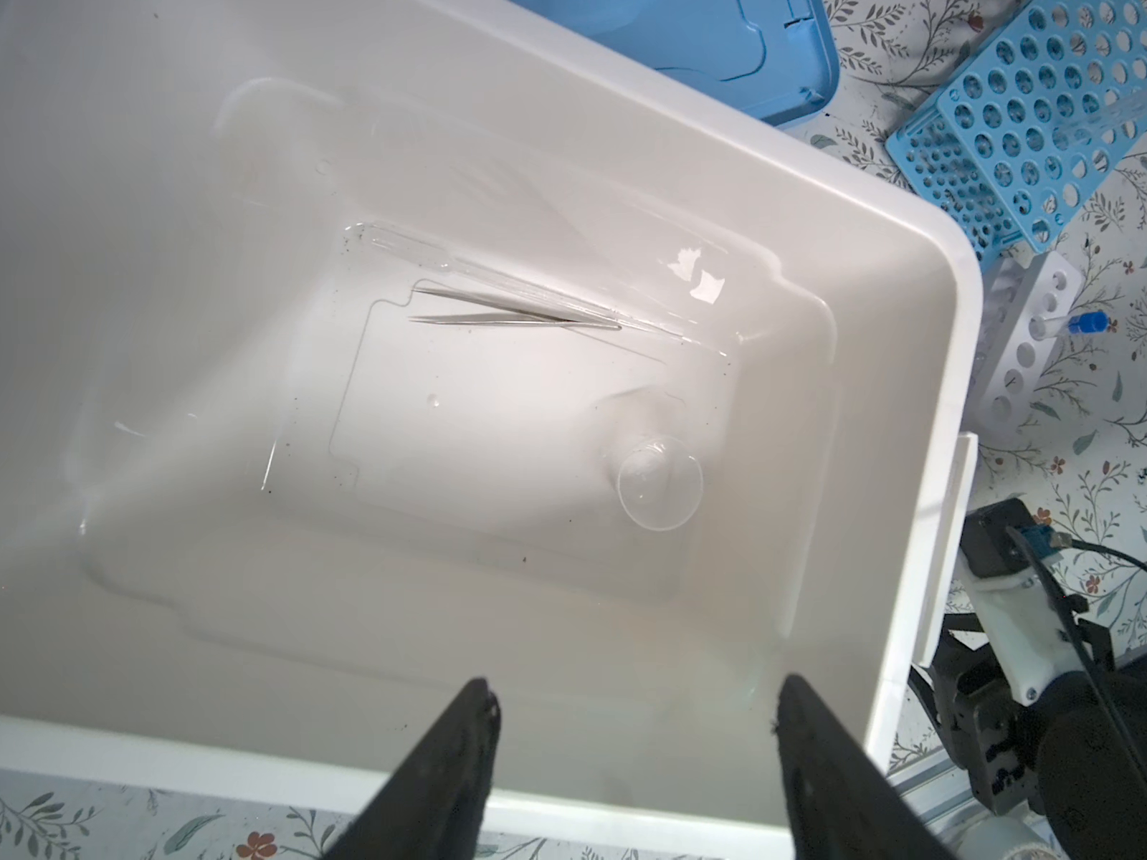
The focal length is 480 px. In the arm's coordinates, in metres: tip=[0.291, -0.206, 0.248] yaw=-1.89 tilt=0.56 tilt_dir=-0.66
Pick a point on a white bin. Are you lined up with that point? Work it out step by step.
White bin: at (943, 388)
Where the gripper would land: (555, 532)
Error right in the picture ≈ 0.139 m
Error up in the picture ≈ 0.071 m
Picture right, in the arm's axes = (cos(yaw), sin(yaw)) = (cos(-1.89), sin(-1.89)) = (-0.314, -0.949)
Picture up, in the arm's axes = (-sin(yaw), cos(yaw)) = (0.949, -0.314)
Move = error right * picture right + error up * picture up = 0.139 * (-0.314, -0.949) + 0.071 * (0.949, -0.314) = (0.024, -0.154) m
Goal = tip + move = (0.291, -0.206) + (0.024, -0.154) = (0.315, -0.360) m
Length of the move = sqrt(0.024^2 + (-0.154)^2) = 0.156 m
Lined up (within 0.02 m)? 0.156 >= 0.02, so no
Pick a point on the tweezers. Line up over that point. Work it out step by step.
Tweezers: at (512, 316)
Where the gripper would land: (555, 532)
Error right in the picture ≈ -0.030 m
Error up in the picture ≈ 0.134 m
Picture right, in the arm's axes = (cos(yaw), sin(yaw)) = (cos(-1.89), sin(-1.89)) = (-0.314, -0.949)
Picture up, in the arm's axes = (-sin(yaw), cos(yaw)) = (0.949, -0.314)
Move = error right * picture right + error up * picture up = -0.030 * (-0.314, -0.949) + 0.134 * (0.949, -0.314) = (0.137, -0.014) m
Goal = tip + move = (0.291, -0.206) + (0.137, -0.014) = (0.428, -0.220) m
Length of the move = sqrt(0.137^2 + (-0.014)^2) = 0.138 m
Lined up before the move (within 0.02 m)? 0.138 >= 0.02, so no
